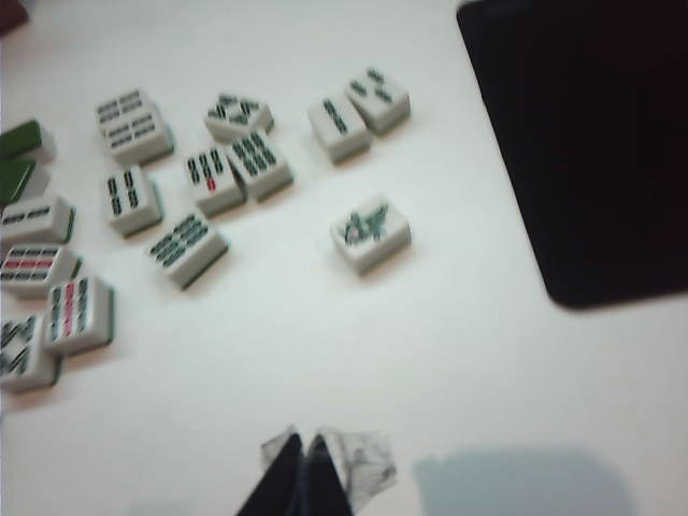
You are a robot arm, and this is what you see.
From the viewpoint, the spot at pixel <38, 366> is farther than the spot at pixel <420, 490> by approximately 53 millimetres.
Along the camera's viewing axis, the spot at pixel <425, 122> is 375 millimetres out.
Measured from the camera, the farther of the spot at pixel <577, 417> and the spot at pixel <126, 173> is the spot at pixel <126, 173>.
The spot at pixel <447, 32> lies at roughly 418 millimetres from the camera.
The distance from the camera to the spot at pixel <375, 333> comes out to 297 millimetres.
